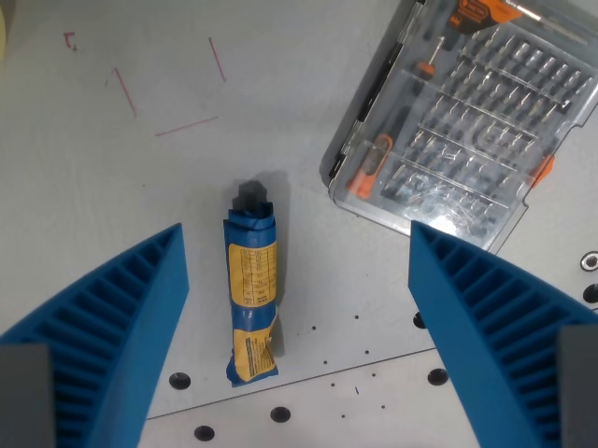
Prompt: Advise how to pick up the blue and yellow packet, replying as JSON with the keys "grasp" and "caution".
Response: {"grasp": "close the fingers across its narrow width near the middle", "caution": "squeeze gently, as the wrapper looks soft and could crumple"}

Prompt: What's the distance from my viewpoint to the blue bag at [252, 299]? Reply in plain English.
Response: 0.410 m, roughly.

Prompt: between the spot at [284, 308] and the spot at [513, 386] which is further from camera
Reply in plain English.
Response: The spot at [284, 308] is deeper.

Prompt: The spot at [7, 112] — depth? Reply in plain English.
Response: The depth is 0.378 m.

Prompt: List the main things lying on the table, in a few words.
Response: Blue and yellow wrapper, clear case of screwdriver bits, metal ring

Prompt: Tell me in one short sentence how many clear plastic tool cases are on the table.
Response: There is one clear plastic tool case on the table.

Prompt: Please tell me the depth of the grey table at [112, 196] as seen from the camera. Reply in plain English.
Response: Roughly 0.406 m from the viewpoint.

